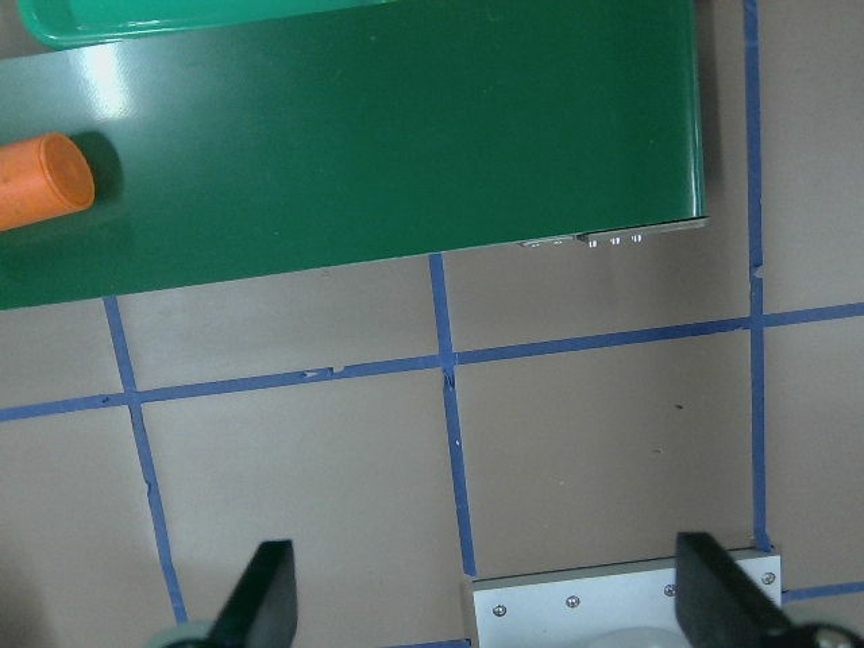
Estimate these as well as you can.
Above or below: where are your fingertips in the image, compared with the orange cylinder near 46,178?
below
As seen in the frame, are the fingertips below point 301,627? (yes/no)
no
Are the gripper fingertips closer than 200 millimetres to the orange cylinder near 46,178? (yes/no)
no
